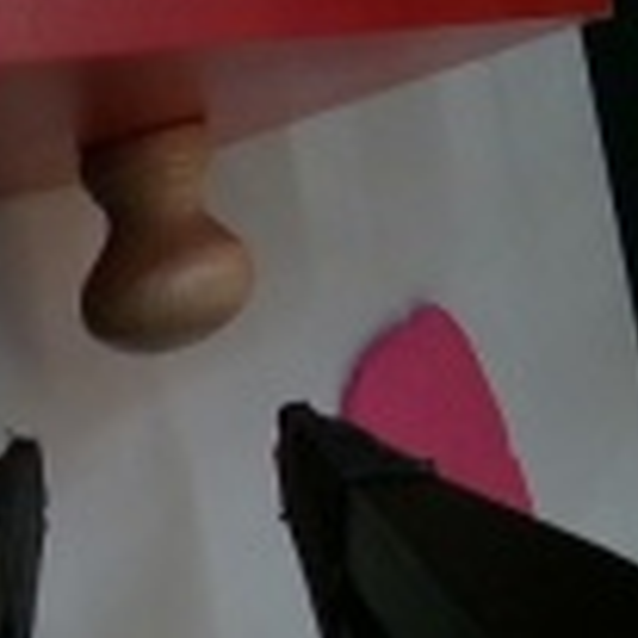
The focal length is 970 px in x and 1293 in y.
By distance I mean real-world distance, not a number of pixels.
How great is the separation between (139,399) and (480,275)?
14.5cm

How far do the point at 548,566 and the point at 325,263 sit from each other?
0.146 meters

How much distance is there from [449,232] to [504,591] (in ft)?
0.662

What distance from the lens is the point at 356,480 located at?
119mm

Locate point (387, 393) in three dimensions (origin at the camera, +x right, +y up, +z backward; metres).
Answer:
(0.016, -0.014, -0.248)

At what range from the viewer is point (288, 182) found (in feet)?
0.757

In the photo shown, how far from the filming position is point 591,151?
385 mm

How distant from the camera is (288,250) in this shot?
0.228m

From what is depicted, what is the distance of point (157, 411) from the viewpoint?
0.190 metres

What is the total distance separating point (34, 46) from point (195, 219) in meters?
0.060

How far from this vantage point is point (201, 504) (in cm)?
19.7

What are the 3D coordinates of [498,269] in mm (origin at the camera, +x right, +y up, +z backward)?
(54, 11, -313)

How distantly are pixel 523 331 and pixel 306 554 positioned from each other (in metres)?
0.197

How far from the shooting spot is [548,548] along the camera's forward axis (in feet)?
0.333

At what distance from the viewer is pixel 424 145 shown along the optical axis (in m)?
0.284

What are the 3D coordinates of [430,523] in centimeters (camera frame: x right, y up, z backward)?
(1.2, -1.6, -10.8)

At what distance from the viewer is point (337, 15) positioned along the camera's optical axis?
89 mm

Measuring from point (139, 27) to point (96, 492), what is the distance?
0.117 meters
